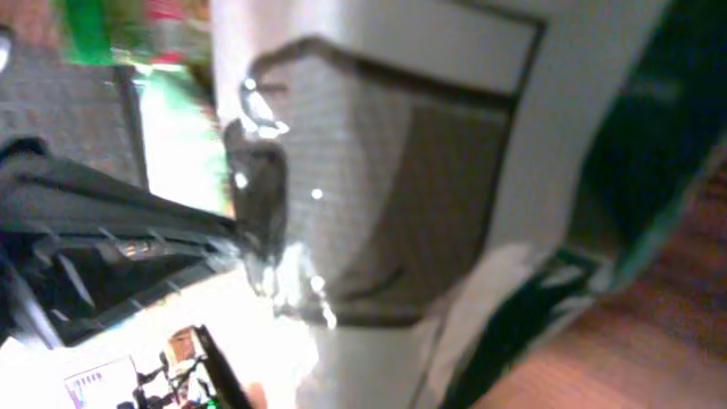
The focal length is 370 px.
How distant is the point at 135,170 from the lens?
0.576 metres

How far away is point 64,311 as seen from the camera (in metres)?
0.140

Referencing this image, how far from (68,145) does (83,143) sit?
1.8 centimetres

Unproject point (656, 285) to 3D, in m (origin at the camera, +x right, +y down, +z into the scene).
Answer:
(0.063, 0.018, 0.077)

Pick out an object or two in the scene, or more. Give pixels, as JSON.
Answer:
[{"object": "package", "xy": [386, 193]}]

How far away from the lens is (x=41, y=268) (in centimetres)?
12.9

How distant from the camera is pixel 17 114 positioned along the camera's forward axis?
47.9 centimetres

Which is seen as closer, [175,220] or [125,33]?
[175,220]

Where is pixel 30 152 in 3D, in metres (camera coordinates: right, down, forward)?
(-0.140, -0.021, 0.154)

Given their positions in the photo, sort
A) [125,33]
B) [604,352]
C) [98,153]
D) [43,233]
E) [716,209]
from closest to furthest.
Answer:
1. [716,209]
2. [604,352]
3. [43,233]
4. [125,33]
5. [98,153]

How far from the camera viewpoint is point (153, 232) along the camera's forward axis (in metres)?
0.142

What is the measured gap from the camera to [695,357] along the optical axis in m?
0.075

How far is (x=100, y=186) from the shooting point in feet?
0.469

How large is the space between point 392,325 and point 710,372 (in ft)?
0.215

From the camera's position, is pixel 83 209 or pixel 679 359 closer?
pixel 679 359

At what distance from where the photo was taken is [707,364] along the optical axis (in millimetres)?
73

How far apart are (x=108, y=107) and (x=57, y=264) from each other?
1.690 ft

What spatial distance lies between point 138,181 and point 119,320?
1.654ft
